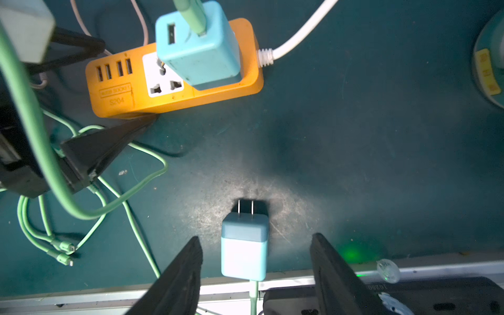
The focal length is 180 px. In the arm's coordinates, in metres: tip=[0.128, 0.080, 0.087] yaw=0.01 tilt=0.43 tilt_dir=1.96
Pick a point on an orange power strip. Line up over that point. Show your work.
Orange power strip: at (122, 101)
Spot straight below the gripper: (267, 196)
Error right in the image ≈ -0.126 m
Error up in the image ≈ 0.084 m
Image right, in the arm's axes = (cos(yaw), sin(yaw)) = (cos(0.01), sin(0.01)) = (1.000, 0.010)
Image up, in the arm's axes = (-sin(yaw), cos(yaw)) = (-0.010, 1.000)
Move = error right × image right + error up × image up = -0.126 × (1.000, 0.010) + 0.084 × (-0.010, 1.000) = (-0.127, 0.083) m
New position = tip + move = (0.128, 0.080) + (-0.127, 0.083) = (0.001, 0.163) m
Length of the move = √((-0.127)² + 0.083²) = 0.152 m
Lined up before the move (within 0.02 m)? 0.152 ≥ 0.02, so no
